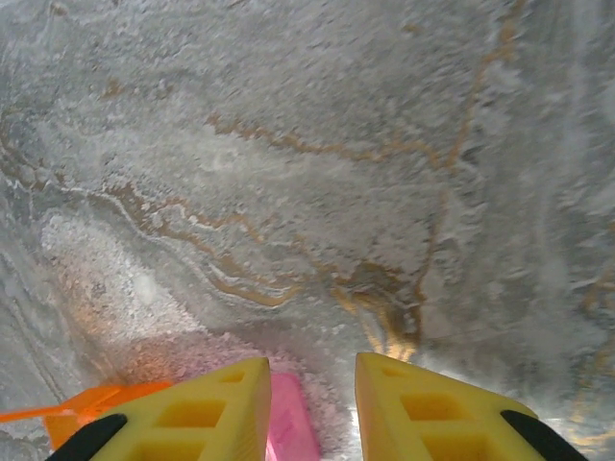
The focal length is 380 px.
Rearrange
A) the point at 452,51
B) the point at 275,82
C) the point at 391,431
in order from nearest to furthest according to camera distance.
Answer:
1. the point at 391,431
2. the point at 452,51
3. the point at 275,82

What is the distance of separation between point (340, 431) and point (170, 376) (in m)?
0.07

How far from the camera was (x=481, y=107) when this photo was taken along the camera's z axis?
3.36 inches

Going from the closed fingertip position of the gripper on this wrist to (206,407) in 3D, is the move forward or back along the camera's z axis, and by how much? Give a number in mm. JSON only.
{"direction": "back", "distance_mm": 22}

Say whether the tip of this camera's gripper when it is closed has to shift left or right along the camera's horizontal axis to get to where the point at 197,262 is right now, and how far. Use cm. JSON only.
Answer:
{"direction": "left", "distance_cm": 4.0}

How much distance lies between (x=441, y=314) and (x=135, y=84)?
123mm

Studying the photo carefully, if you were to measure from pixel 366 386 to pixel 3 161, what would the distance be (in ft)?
0.62

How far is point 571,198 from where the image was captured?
0.266 feet

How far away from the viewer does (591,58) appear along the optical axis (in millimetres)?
76

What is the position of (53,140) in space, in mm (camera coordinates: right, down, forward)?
(-105, -37, 153)

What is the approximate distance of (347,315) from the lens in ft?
0.36

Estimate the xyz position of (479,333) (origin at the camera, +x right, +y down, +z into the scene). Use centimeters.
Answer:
(4.3, 2.6, 9.4)

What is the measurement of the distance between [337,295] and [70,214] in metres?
0.12

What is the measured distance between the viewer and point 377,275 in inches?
4.06

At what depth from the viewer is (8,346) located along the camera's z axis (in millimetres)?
197

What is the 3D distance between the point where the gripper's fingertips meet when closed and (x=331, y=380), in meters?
0.03

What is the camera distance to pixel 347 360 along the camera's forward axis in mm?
112

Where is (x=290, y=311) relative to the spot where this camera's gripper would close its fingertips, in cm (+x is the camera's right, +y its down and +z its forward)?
(-0.7, -1.0, 2.4)

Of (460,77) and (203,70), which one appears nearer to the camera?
(460,77)

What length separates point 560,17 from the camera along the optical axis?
0.251 feet

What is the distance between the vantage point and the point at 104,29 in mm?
130

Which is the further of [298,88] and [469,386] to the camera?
[298,88]

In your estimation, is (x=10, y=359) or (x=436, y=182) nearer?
(x=436, y=182)

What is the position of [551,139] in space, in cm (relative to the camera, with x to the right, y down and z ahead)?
(5.3, -2.0, 8.1)

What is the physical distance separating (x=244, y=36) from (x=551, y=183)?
0.09 metres

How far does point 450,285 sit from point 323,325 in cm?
3.9

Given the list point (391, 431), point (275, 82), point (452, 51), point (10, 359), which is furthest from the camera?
point (10, 359)
